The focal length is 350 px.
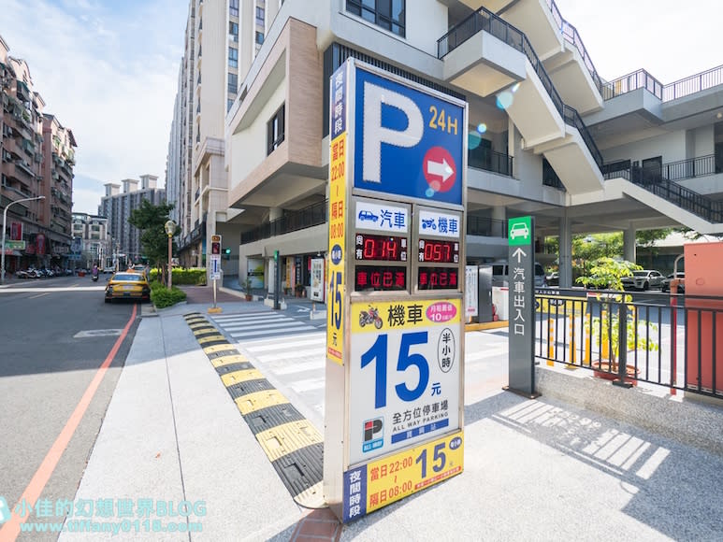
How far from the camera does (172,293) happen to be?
1680cm

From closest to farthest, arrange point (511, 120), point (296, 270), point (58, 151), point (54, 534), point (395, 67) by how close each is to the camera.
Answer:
1. point (54, 534)
2. point (395, 67)
3. point (511, 120)
4. point (296, 270)
5. point (58, 151)

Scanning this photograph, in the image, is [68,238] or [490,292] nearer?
[490,292]

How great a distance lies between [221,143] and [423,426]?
3975cm

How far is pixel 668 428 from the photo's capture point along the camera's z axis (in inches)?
136

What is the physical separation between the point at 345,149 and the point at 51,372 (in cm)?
667

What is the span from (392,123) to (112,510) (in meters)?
3.62

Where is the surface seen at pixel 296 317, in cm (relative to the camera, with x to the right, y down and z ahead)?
(-234, 170, 1298)

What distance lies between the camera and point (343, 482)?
2.48 metres

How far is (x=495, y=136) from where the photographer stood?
21.9 m

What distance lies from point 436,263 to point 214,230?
36.8m

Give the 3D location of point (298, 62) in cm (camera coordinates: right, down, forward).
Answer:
(-256, -858, 1462)

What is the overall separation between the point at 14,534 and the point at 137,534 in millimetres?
825

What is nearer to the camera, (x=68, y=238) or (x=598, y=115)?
(x=598, y=115)

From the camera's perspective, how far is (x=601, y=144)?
23.6 m

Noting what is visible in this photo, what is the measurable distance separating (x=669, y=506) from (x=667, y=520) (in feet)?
0.64

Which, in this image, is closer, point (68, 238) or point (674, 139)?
point (674, 139)

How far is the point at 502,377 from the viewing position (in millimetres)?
5583

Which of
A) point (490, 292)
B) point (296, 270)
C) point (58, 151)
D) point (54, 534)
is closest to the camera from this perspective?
point (54, 534)

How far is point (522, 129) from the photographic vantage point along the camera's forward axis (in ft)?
59.3

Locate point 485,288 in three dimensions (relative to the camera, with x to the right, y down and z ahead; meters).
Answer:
(3.81, 0.53, 10.62)

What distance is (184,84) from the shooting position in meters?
63.0

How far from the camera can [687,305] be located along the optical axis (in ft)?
12.4
